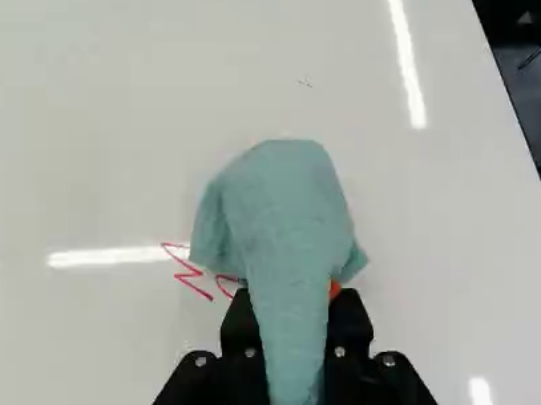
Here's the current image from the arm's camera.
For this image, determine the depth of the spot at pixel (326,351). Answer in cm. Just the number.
12.5
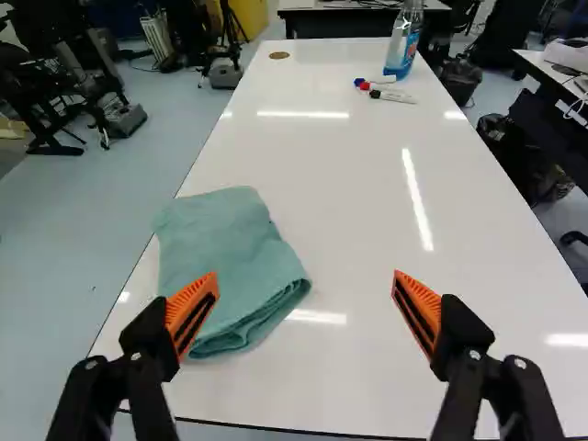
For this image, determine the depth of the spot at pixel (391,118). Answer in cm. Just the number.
51.1
